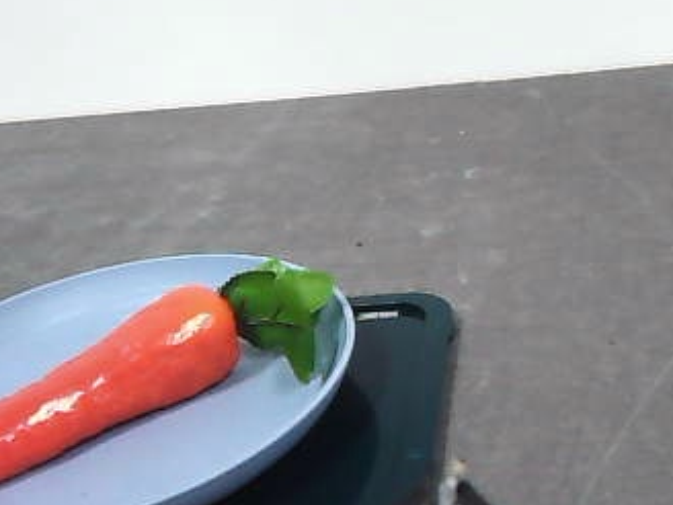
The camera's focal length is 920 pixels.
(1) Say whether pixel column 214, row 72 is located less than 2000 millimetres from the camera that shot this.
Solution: Yes.
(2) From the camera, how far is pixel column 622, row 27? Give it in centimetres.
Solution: Roughly 72.8 centimetres from the viewpoint.
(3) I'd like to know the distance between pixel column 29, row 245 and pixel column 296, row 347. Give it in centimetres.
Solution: ~27.6 centimetres
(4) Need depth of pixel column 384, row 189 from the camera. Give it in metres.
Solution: About 0.588 metres.
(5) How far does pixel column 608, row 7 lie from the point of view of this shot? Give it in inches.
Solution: Maybe 28.5 inches.
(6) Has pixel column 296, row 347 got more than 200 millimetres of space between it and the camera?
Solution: Yes.
